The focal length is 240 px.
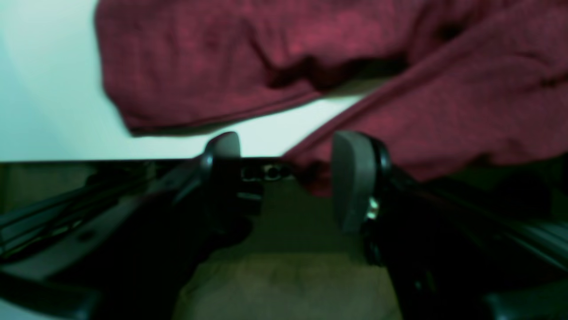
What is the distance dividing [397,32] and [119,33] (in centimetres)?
14.8

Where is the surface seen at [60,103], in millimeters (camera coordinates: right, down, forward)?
(-136, -35, 142)

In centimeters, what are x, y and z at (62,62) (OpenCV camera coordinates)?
(-13.2, -5.8, 13.8)

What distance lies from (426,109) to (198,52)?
0.410 ft

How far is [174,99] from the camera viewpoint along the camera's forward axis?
13.4 centimetres

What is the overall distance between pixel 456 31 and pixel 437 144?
57 mm

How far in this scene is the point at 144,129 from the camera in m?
0.140

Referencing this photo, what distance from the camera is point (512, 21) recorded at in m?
0.115

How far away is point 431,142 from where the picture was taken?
12.6 centimetres

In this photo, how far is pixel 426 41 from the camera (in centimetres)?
12.1

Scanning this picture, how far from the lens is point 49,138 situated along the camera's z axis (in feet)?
0.478

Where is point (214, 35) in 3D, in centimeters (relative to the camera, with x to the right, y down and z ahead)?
(-3.9, -6.7, 12.7)

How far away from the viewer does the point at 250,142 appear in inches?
5.42

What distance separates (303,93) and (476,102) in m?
0.090

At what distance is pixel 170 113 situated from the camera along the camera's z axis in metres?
0.135

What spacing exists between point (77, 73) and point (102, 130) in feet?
0.115

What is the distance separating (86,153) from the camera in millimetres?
145

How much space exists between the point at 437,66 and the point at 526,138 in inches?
2.31
